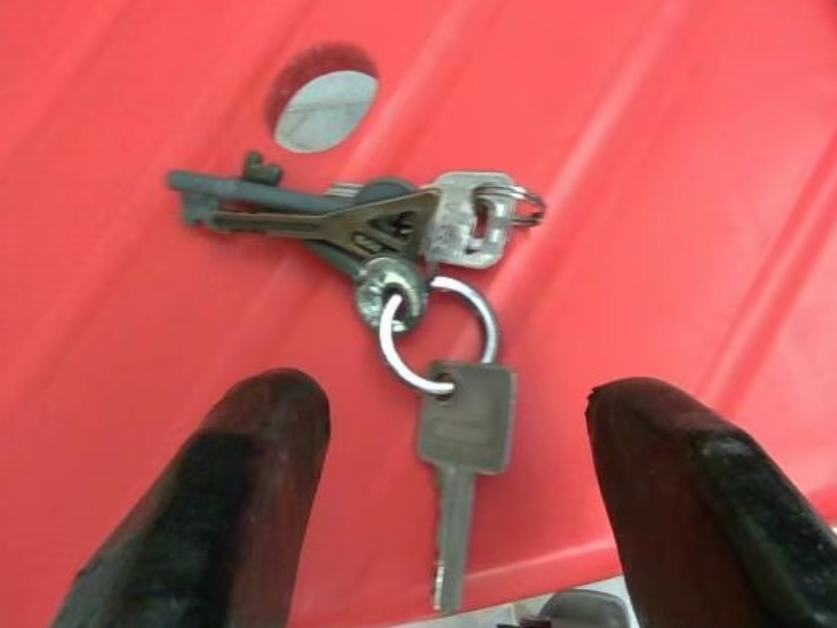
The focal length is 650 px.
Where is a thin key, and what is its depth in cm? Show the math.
Pixel: (464, 438)
Edges: (446, 612), (472, 364)
Size in the image = √((472 − 446)² + (612 − 364)²) = 249 px
Physical size ≈ 4.9 cm
Depth = focal length × physical size / size in the image = 650 × 4.9 / 249 = 12.8 cm
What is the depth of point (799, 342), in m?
0.127
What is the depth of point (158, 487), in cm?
6.7
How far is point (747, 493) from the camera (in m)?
0.064
